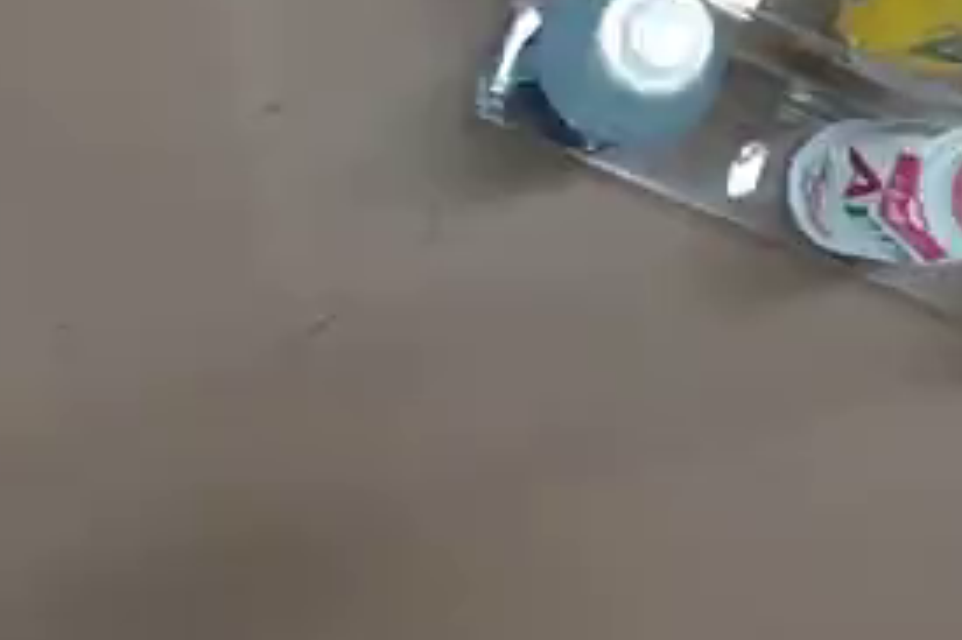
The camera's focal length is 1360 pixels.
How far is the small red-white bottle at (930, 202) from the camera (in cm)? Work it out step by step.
Actual size ≈ 5.6 cm
Endpoints: (930, 124), (930, 264)
Apparent size = 264 − 124 = 140 px
Depth = focal length × actual size / apparent size = 1360 × 5.6 / 140 = 54.4 cm
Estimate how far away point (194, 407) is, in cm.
68.9
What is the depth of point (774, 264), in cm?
68.9
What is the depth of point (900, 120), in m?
0.588
